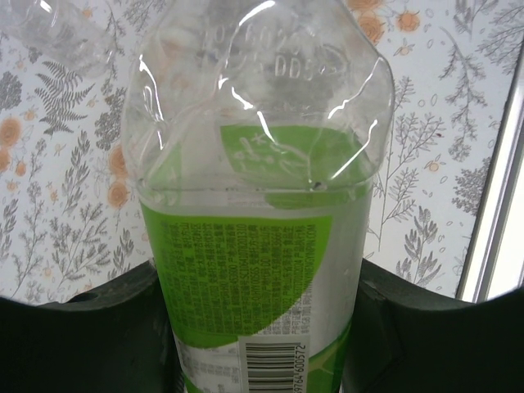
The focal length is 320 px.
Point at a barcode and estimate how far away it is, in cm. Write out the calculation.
Position in the image: (275, 366)
Edge pixels: (243, 364), (307, 364)
Apparent span = 307 - 243 = 64 px
True span ≈ 1.6 cm
Depth = focal length · true span / apparent span = 320 · 1.6 / 64 = 8.0 cm
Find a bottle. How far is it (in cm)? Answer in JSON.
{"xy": [53, 26], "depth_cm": 43.6}
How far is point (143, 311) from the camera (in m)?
0.08
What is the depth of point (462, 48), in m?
0.30
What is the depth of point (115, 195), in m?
0.39
